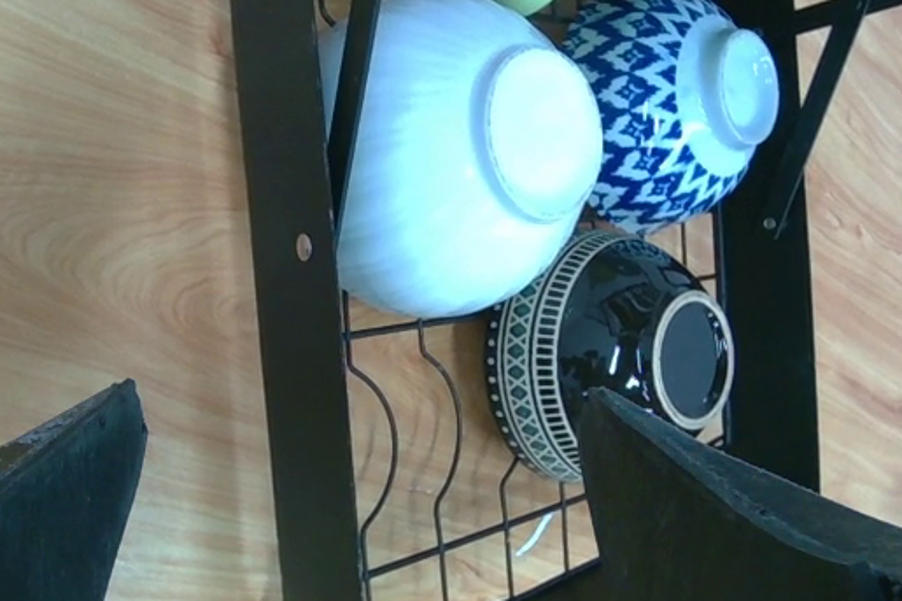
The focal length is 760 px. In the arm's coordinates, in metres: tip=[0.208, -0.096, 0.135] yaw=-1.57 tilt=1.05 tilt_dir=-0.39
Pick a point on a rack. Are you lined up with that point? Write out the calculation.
Rack: at (443, 589)
Spot straight below the gripper: (148, 376)
Gap right in the image ~ 0.120 m
Gap up in the image ~ -0.088 m
Image right, in the arm's axes = (cos(yaw), sin(yaw)) = (cos(-1.57), sin(-1.57)) = (0.001, -1.000)
Image up, in the arm's axes = (-sin(yaw), cos(yaw)) = (1.000, 0.001)
Move = gap right * image right + gap up * image up = 0.120 * (0.001, -1.000) + (-0.088) * (1.000, 0.001) = (-0.088, -0.120) m
New position = tip + move = (0.208, -0.096) + (-0.088, -0.120) = (0.120, -0.216) m
Length of the move = sqrt((-0.088)**2 + (-0.120)**2) = 0.149 m
Lined up (within 0.02 m)? 0.149 >= 0.02, so no
